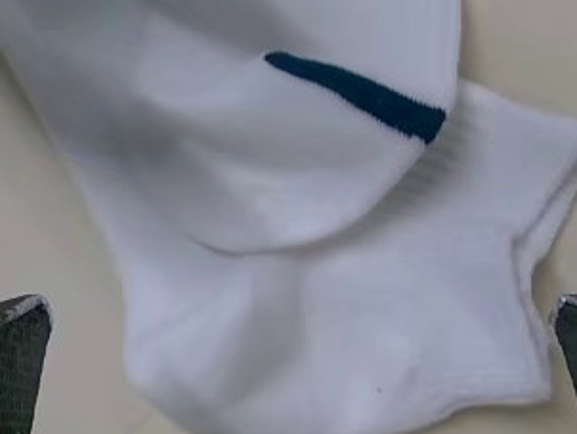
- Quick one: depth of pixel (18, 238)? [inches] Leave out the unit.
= 7.0
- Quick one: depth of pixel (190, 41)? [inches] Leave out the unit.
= 7.5
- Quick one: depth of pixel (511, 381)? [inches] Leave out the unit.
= 5.1
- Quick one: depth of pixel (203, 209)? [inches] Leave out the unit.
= 6.4
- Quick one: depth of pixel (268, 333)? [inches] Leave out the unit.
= 5.7
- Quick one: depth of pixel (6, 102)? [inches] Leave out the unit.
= 8.0
